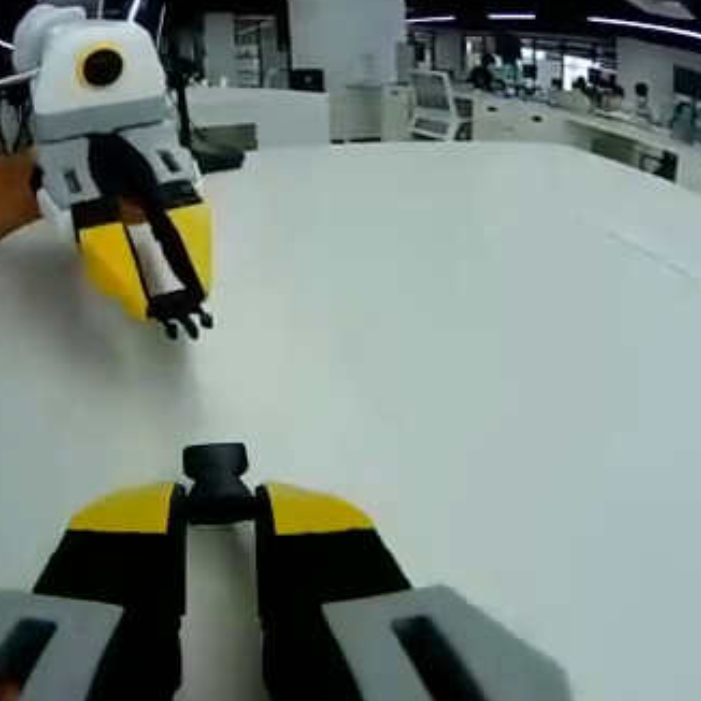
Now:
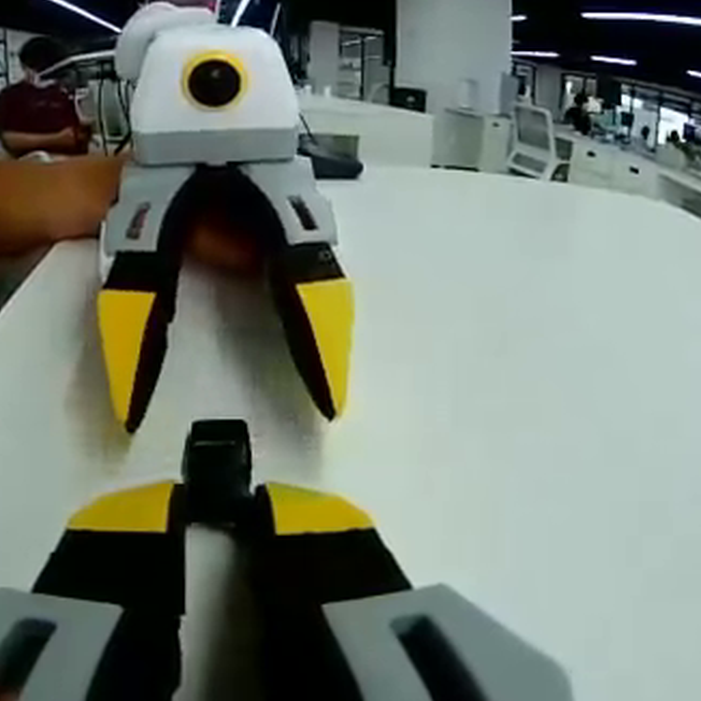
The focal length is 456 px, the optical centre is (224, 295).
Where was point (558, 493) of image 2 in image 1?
[396, 406]
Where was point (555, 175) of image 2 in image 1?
[459, 134]
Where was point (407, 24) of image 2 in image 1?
[299, 7]
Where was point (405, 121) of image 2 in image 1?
[300, 102]
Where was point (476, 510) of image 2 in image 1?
[312, 426]
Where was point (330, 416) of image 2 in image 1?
[177, 364]
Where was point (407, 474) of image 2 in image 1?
[250, 403]
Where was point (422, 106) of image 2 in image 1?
[320, 85]
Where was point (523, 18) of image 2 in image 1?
out of view
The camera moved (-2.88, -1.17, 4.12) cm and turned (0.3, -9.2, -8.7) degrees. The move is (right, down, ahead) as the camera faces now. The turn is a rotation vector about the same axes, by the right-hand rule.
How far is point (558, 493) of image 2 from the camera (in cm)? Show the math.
In image 1: (396, 406)
Lens distortion: too large to triangulate
Depth ~ 11.6 cm
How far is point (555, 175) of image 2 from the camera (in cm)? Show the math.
In image 1: (459, 134)
Lens distortion: too large to triangulate
Depth ~ 251.5 cm
